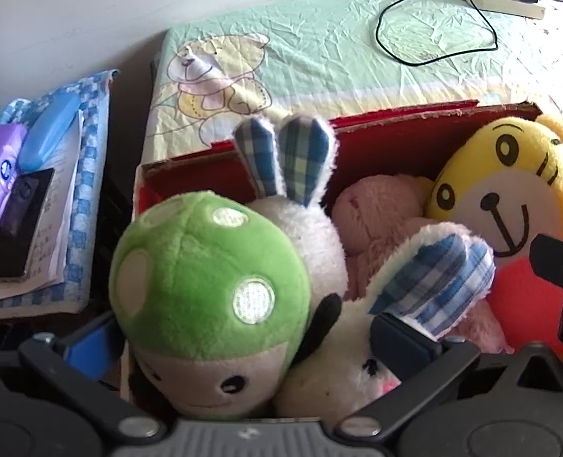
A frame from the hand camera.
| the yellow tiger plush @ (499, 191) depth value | 19.7 cm |
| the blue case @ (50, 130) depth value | 45.4 cm |
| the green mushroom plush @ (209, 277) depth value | 11.4 cm |
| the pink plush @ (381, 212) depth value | 22.9 cm |
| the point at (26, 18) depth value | 48.8 cm |
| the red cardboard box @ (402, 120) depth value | 23.1 cm |
